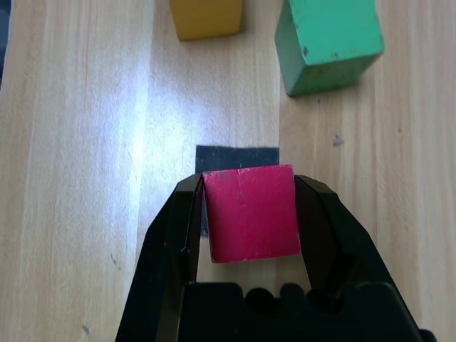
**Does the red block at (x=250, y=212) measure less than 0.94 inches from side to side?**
no

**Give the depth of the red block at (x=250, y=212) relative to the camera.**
approximately 11.8 centimetres

